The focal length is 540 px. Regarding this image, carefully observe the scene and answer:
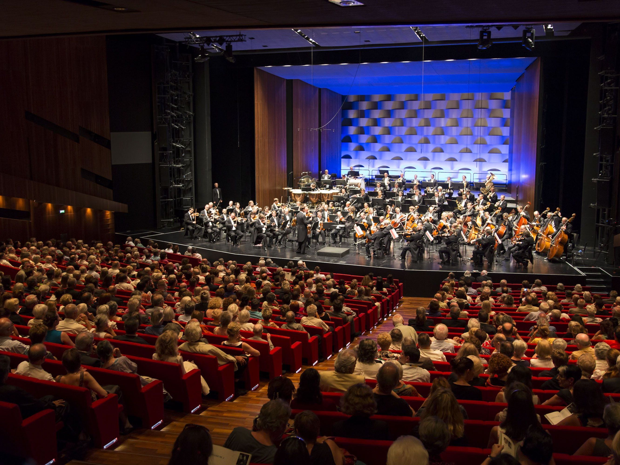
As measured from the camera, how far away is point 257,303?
255 inches

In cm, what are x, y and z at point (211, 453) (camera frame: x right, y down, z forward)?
(-42, 95, 234)

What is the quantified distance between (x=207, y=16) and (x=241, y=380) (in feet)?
11.1

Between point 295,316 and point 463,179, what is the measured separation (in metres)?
15.9

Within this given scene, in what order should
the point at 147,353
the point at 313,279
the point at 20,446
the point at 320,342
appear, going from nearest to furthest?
1. the point at 20,446
2. the point at 147,353
3. the point at 320,342
4. the point at 313,279

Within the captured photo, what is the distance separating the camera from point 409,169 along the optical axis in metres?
26.8

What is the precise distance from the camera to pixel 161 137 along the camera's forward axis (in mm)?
16859

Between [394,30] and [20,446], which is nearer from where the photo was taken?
[20,446]

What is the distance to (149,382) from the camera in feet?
13.9

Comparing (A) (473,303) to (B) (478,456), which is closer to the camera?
(B) (478,456)

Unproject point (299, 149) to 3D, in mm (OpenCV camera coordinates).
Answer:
(-455, -3487, 22844)

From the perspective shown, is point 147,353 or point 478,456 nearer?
point 478,456

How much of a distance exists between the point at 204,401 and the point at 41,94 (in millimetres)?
11609

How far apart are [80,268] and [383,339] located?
17.7 ft

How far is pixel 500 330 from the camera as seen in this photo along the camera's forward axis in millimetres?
5664

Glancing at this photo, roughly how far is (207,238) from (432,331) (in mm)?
10520

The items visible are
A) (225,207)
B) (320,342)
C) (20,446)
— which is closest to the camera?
(20,446)

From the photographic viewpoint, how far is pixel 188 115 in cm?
1797

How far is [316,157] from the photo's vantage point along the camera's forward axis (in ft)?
80.6

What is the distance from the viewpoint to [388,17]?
3611mm

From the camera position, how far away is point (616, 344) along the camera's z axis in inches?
208

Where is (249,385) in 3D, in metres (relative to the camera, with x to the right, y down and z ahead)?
(-0.59, 1.48, 5.29)

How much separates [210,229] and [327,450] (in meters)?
13.1
